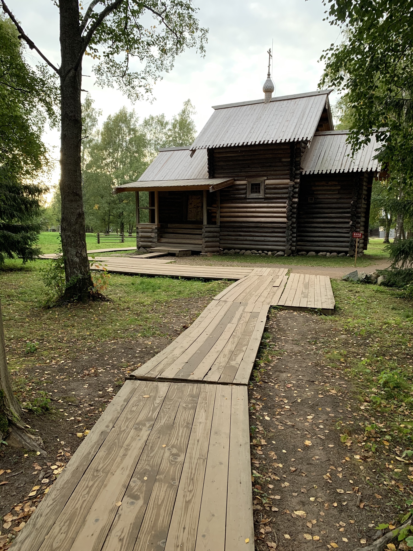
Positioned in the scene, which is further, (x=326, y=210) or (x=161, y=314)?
(x=326, y=210)

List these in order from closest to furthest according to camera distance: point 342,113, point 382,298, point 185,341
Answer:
point 185,341, point 382,298, point 342,113

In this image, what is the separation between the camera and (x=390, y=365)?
4379mm

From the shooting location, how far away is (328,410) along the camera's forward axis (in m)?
3.40

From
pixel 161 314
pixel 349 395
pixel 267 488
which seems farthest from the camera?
pixel 161 314

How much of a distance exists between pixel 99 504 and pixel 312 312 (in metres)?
5.42

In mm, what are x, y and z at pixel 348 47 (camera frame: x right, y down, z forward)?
(1936, -3091, 4930)

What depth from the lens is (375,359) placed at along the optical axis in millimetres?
4559

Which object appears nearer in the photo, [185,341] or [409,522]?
[409,522]

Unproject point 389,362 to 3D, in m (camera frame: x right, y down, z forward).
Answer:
(2.25, 1.07, 4.47)

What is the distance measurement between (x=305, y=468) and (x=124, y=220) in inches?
1465

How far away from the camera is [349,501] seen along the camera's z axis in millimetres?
2285

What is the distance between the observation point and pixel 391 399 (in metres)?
3.60

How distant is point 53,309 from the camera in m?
6.51

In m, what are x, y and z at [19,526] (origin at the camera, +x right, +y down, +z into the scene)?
(-1.02, 1.36, 1.97)

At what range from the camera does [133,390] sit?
338 cm

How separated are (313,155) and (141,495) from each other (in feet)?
55.8

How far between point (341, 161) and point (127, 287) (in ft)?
38.4

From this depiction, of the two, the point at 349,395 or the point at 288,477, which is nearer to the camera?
the point at 288,477

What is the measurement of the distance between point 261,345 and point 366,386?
4.90 feet

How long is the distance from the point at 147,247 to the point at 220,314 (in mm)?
12276

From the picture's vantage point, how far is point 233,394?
333 cm

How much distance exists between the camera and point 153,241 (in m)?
17.5
